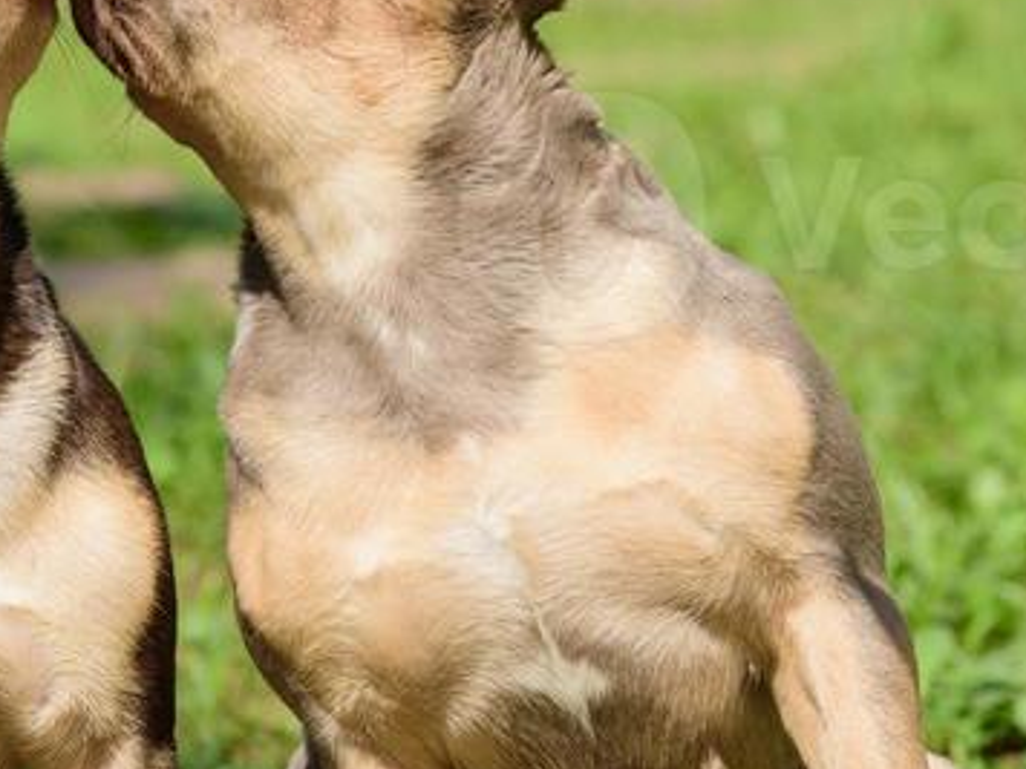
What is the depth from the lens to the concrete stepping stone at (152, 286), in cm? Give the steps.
Edge pixels: (60, 298), (233, 275)
True size across the view ≈ 31.1 cm
Size in the image = sqrt((233 - 60)^2 + (298 - 275)^2) = 175 px
Focal length ≈ 3530 px
Depth = focal length * true size / size in the image = 3530 * 31.1 / 175 = 627.3 cm
